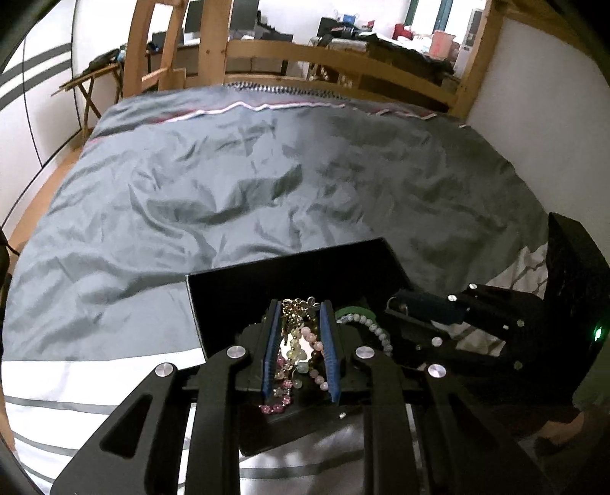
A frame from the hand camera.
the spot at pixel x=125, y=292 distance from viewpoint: 7.3 in
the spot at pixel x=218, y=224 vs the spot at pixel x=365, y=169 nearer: the spot at pixel x=218, y=224
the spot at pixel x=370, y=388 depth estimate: 2.5 in
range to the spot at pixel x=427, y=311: 6.1 in
